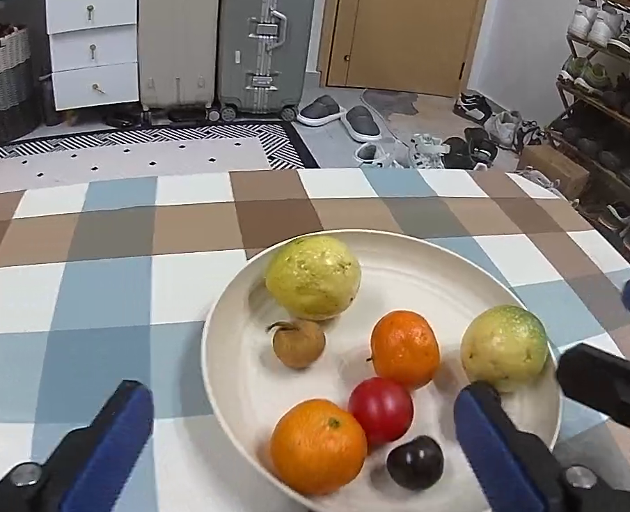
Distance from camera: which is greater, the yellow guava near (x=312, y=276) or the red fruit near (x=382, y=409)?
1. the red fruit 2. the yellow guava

2

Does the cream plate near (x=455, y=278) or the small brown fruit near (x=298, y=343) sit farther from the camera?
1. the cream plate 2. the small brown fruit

1

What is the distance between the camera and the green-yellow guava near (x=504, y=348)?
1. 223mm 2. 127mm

1

